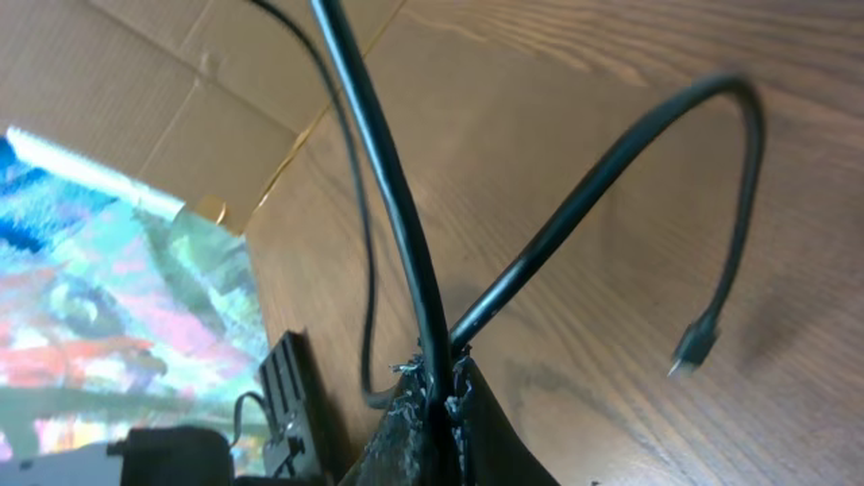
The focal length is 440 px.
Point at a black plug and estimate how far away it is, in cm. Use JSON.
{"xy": [697, 342], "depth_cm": 23.0}
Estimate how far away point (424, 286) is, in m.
0.084
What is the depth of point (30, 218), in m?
0.662
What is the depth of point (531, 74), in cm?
41.7
